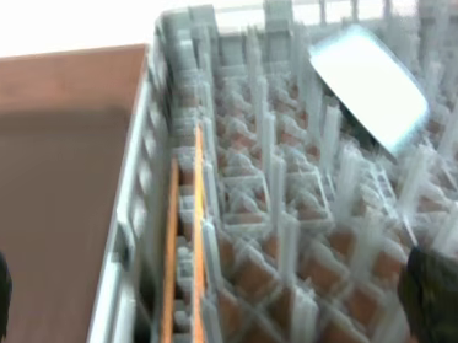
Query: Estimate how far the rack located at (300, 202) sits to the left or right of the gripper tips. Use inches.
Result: I need to move sideways to line up with the rack located at (300, 202), and the move is 3.5 inches to the right.
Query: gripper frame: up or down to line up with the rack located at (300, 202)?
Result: To aim directly at the rack located at (300, 202), the end effector must shift, in its own frame, down.
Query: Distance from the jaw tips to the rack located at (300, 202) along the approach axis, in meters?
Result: The remaining forward travel before the fingers are even with the rack located at (300, 202) is 0.228 meters.
